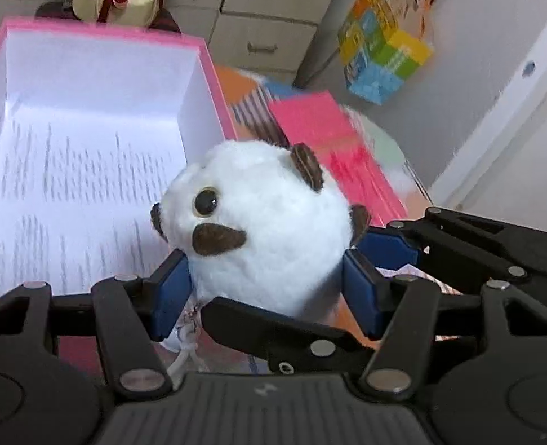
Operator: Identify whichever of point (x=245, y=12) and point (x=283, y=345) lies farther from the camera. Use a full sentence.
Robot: Measured from the camera, the farther of point (x=245, y=12) and point (x=283, y=345) is point (x=245, y=12).
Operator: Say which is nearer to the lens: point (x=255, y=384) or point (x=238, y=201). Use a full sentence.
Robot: When point (x=255, y=384) and point (x=238, y=201) are compared by distance to the camera, the closer is point (x=255, y=384).
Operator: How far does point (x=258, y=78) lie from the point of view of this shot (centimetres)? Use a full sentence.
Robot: Measured from the camera, point (x=258, y=78) is 61.2 cm away.
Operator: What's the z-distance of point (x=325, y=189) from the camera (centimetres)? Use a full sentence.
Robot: By my estimate, point (x=325, y=189) is 14.9 cm from the camera.
